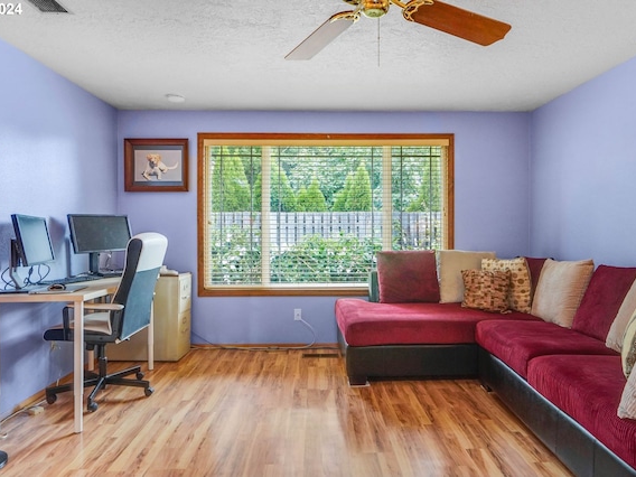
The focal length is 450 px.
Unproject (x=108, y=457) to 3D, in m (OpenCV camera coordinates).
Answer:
(-1.10, 1.15, 2.39)

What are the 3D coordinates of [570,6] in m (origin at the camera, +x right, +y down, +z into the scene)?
(1.39, -1.28, 2.44)

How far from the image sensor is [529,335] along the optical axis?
9.61ft

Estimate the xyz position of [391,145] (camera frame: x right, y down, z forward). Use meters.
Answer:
(0.77, -0.97, 4.66)

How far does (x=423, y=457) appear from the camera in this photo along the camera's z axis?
2315 millimetres

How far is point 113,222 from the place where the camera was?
4.04 metres

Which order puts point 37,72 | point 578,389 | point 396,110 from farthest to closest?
point 396,110, point 37,72, point 578,389

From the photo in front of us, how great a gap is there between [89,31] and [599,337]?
12.4 ft

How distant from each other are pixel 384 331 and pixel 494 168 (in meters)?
2.32

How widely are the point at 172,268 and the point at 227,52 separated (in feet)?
7.82

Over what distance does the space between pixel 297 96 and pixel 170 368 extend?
2695 mm

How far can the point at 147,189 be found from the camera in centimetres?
463

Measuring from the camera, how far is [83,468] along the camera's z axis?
227 centimetres

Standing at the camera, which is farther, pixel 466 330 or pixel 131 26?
pixel 466 330

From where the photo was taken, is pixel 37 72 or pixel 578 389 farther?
pixel 37 72

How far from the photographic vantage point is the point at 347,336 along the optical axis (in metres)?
3.48

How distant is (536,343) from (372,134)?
106 inches

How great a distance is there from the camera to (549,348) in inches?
105

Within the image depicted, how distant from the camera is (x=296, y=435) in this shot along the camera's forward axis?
261 cm

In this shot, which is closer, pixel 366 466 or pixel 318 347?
pixel 366 466

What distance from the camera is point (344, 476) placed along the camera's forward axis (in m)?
2.15

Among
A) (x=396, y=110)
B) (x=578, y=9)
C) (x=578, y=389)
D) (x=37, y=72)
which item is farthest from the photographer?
(x=396, y=110)

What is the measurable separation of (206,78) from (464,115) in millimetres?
2629
